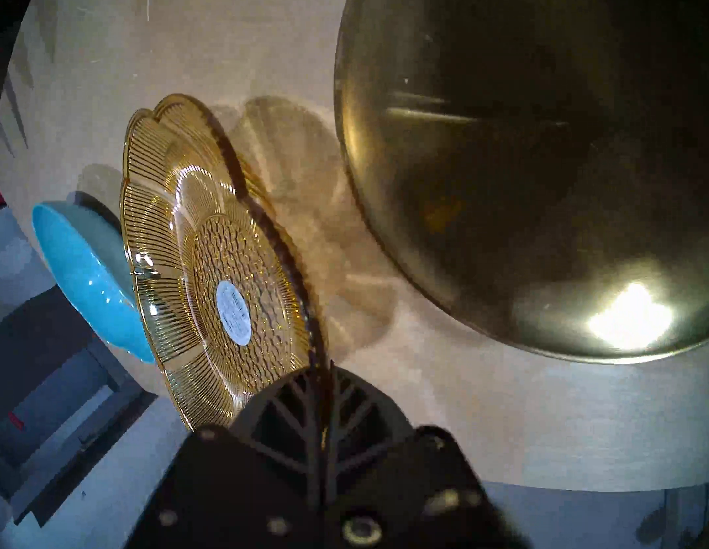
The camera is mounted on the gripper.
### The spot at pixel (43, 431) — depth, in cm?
363.6 centimetres.

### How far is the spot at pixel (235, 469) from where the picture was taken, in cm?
6.1 centimetres.

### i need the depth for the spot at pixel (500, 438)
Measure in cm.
24.7 centimetres.

